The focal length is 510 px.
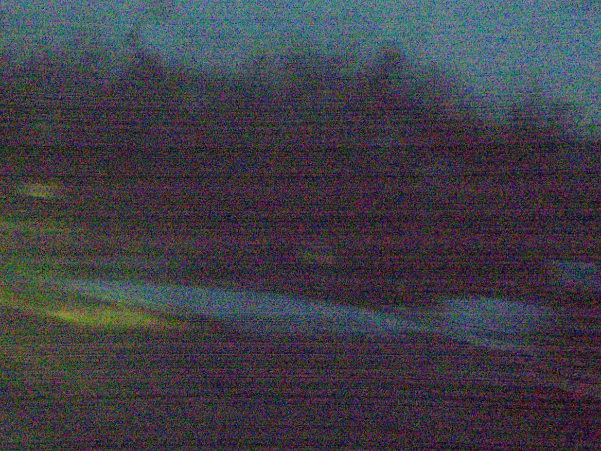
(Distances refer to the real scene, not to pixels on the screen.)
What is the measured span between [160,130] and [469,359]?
378 inches

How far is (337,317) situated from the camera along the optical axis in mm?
10738

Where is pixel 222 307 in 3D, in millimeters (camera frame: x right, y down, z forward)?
(-1526, 1507, 9604)

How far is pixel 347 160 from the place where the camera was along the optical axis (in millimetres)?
18232

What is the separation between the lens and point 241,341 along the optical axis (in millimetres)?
7586

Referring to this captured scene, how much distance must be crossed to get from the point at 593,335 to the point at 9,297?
7480 millimetres

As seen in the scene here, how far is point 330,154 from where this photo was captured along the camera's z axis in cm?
1353

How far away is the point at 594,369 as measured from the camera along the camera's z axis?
16.4 ft

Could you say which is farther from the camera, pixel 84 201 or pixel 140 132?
pixel 140 132

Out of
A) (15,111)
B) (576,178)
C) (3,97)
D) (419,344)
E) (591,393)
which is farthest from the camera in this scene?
(576,178)

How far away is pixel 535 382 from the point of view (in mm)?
5290

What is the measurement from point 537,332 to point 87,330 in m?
5.44

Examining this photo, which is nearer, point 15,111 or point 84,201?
point 84,201

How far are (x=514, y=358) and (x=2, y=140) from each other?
10081mm

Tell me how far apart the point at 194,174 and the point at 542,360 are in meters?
9.65

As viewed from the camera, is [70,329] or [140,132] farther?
[140,132]

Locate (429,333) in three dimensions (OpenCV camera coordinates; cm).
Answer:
(257, 211, 1048)

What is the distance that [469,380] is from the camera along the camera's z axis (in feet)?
22.2

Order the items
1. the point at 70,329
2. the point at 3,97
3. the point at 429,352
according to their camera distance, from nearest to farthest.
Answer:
the point at 70,329 → the point at 429,352 → the point at 3,97

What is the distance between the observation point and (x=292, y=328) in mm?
8952

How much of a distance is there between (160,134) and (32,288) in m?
6.41

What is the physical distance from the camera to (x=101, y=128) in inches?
1019

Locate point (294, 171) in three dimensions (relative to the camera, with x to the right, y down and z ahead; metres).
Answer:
(-0.27, -1.80, 17.89)
